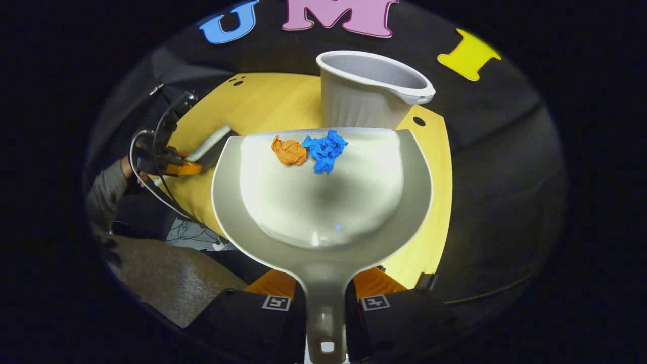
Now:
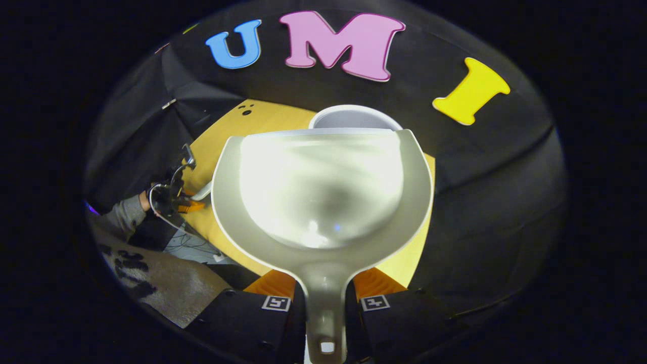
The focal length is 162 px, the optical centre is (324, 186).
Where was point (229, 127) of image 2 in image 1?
[219, 99]
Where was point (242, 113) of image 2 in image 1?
[233, 85]
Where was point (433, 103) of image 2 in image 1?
[438, 58]
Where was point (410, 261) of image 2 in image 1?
[441, 222]
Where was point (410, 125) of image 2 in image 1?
hidden
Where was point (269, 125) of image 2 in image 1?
[263, 90]
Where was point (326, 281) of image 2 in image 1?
moved
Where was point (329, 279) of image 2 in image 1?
moved
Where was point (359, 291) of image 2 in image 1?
on the gripper
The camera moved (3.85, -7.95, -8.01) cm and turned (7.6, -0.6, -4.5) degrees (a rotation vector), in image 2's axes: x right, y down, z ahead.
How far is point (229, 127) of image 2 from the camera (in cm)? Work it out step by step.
In image 1: (219, 99)
Lens distortion: too large to triangulate
Depth ≈ 66.3 cm
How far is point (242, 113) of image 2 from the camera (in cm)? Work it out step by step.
In image 1: (233, 85)
Lens distortion: too large to triangulate
Depth ≈ 72.4 cm
